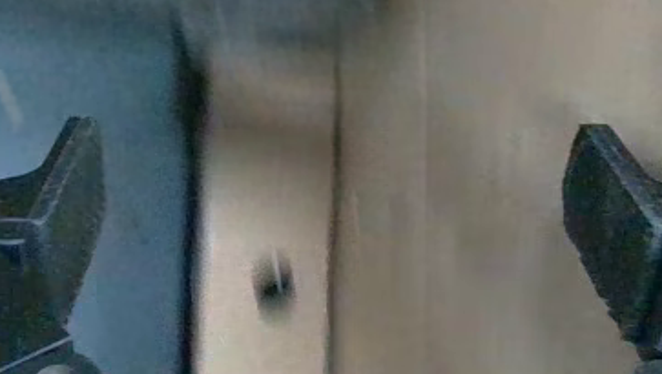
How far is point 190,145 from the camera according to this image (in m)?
0.341

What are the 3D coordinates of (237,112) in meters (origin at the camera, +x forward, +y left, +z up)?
(0.341, 0.040, 0.033)

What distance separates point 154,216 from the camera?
342 millimetres

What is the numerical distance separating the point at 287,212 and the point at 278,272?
2.6cm

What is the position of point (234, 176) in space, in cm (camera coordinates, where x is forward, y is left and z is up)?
(34.3, 4.2, 0.5)

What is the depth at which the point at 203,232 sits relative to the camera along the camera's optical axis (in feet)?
1.128

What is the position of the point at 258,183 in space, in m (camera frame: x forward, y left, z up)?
(0.346, 0.032, 0.002)

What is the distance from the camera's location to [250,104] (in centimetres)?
34.1

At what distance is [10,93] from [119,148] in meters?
0.050

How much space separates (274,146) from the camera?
13.58 inches

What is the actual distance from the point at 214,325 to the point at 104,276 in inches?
2.02

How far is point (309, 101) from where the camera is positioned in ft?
1.131

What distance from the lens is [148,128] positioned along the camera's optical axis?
336mm

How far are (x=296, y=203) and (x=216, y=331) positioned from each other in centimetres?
6.5

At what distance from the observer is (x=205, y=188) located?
0.342m

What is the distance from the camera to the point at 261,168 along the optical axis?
345mm
